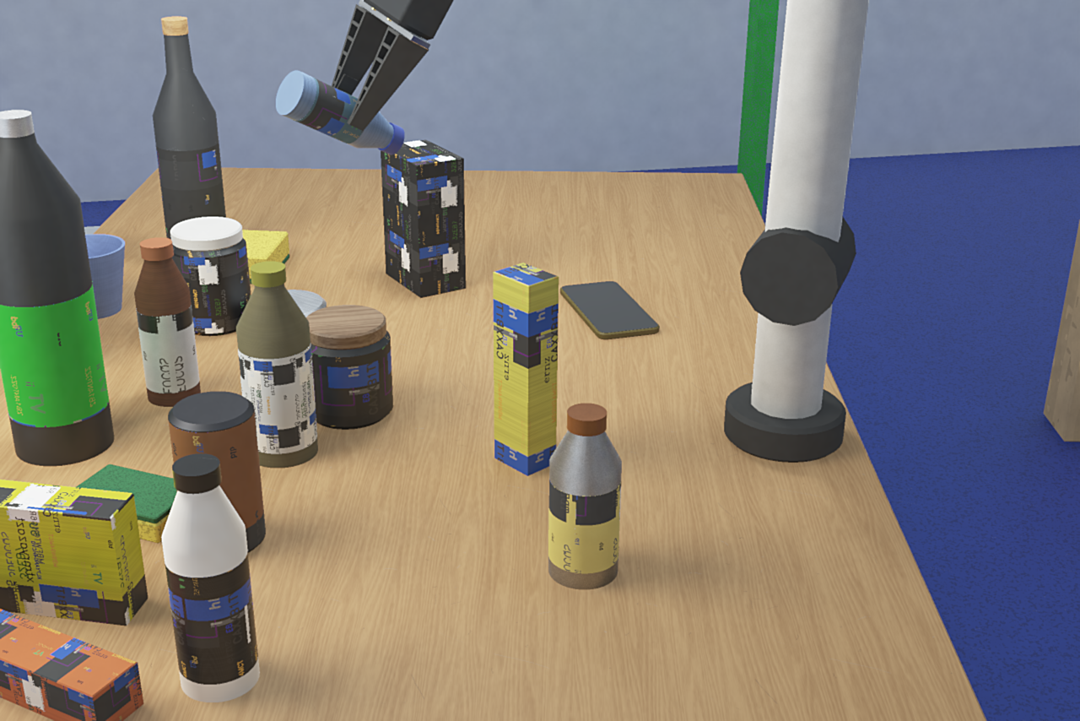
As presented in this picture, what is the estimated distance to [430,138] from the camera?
4842mm

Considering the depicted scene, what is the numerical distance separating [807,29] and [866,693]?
0.52 metres

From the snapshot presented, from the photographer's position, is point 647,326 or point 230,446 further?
point 647,326

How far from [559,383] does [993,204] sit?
148.72 inches

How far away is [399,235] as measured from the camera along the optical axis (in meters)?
1.57

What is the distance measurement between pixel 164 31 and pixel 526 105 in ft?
11.12

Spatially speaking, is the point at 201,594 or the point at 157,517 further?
the point at 157,517

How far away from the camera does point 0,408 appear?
1.29 metres

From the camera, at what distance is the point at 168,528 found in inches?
33.38

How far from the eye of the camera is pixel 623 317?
1.49 metres

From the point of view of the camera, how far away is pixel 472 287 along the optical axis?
1.59 meters

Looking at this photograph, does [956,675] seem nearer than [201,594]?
No

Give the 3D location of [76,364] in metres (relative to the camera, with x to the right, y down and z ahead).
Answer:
(-0.410, 0.003, 1.156)

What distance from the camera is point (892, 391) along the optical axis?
129.90 inches

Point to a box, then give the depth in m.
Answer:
[525, 366], 1.129 m

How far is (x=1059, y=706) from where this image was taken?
219.7cm

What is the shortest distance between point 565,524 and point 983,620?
167.0cm

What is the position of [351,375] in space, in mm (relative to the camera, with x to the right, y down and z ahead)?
(-176, 14, 1222)
